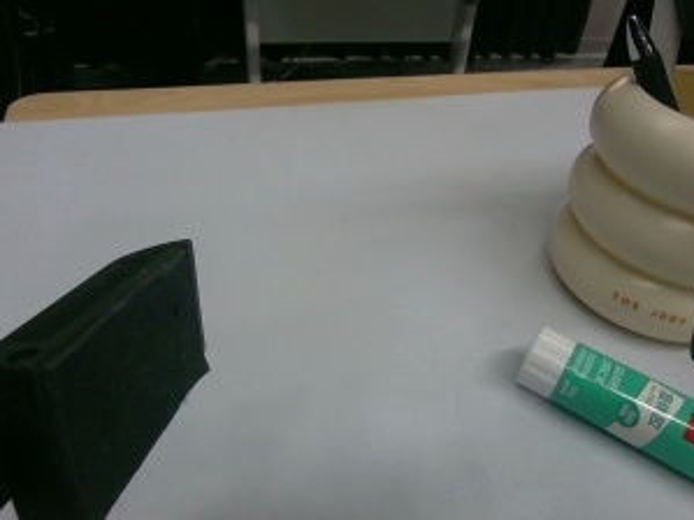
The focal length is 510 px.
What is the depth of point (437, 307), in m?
0.235
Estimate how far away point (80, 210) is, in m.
0.261
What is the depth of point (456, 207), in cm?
30.2
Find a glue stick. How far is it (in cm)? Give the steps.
Location: (671, 425)
Opposite edges: (654, 456), (687, 397)
Span in the image = √((687 - 654)² + (456 - 397)²) = 68 px
True span ≈ 2.4 cm
Depth = focal length × true span / span in the image = 510 × 2.4 / 68 = 18.0 cm
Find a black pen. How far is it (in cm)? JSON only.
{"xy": [646, 59], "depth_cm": 20.3}
